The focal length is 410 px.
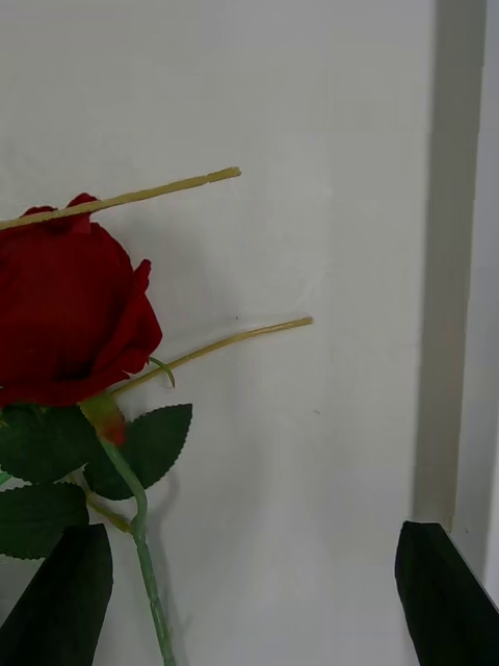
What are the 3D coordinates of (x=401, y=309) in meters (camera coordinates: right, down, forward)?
(0.071, -0.011, 0.185)

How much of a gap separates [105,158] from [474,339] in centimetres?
18.4

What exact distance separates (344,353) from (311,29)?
0.454ft

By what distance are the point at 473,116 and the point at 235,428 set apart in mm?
173

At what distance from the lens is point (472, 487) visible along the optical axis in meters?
0.196

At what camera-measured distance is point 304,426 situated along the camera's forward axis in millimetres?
192

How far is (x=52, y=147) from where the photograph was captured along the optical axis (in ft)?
0.571

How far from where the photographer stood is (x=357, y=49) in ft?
0.558

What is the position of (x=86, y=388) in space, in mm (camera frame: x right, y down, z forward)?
(-54, 19, 140)

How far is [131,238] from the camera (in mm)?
180

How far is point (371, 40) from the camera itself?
0.170 meters

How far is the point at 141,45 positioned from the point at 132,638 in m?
0.279

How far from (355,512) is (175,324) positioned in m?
0.126

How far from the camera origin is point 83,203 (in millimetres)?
175

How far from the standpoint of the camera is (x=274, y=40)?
169 millimetres

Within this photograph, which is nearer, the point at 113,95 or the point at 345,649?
the point at 113,95

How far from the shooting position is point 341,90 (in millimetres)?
172

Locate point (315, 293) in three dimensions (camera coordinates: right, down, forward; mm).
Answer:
(32, -18, 184)

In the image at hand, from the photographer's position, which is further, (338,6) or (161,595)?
(161,595)

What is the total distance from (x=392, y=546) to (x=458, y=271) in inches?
5.39

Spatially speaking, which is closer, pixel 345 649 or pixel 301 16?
pixel 301 16
